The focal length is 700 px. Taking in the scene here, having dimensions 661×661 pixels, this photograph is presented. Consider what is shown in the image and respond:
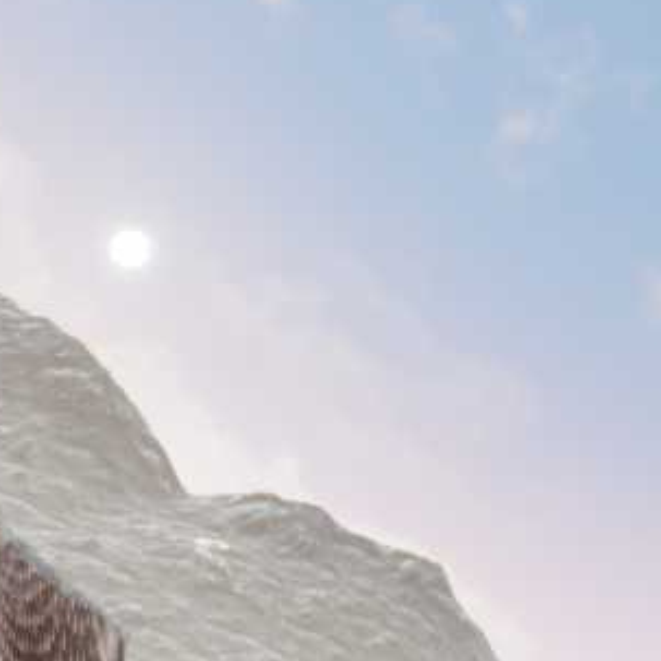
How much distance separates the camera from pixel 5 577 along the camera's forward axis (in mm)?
12437

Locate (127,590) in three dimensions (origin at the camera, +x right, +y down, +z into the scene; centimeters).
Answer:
(-1987, 2434, 7490)

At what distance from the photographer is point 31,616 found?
13490mm

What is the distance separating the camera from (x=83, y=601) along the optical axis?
1622 centimetres

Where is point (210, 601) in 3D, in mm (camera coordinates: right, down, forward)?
(-13185, 28656, 84358)

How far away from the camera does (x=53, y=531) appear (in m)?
82.0

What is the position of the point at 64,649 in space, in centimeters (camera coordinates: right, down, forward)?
(-509, 586, 1484)

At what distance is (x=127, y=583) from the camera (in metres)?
76.5

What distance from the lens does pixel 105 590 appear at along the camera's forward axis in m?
71.8

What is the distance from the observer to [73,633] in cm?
1547

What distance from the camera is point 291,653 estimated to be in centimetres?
8354

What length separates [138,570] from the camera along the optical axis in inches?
3195
